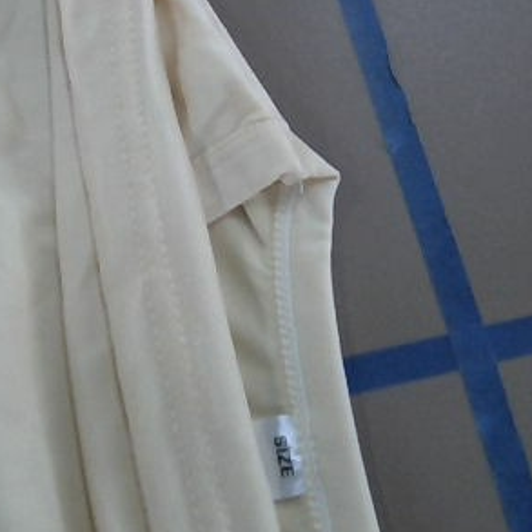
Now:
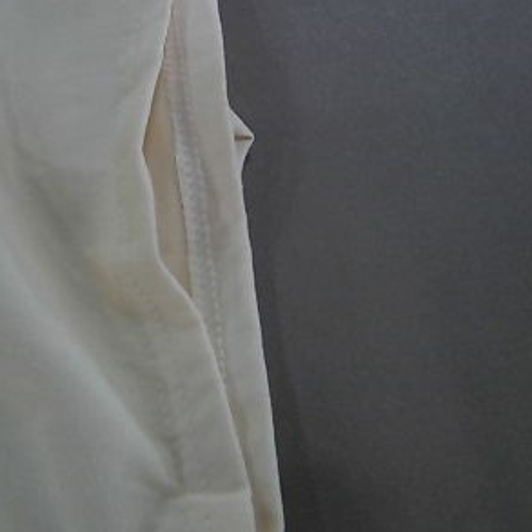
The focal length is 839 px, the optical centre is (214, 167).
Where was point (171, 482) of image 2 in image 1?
out of view
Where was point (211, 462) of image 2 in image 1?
out of view
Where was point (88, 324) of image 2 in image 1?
out of view
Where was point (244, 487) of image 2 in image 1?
out of view
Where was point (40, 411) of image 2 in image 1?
out of view
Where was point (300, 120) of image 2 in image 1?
out of view
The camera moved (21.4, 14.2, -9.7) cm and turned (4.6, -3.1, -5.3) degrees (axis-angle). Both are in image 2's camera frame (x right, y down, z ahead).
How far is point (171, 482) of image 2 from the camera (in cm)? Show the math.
Same point in image 1: out of view, so can't triangulate
Depth by eye ≈ 22.7 cm
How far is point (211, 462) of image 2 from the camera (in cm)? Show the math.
Same point in image 1: out of view, so can't triangulate
Depth by eye ≈ 22.9 cm
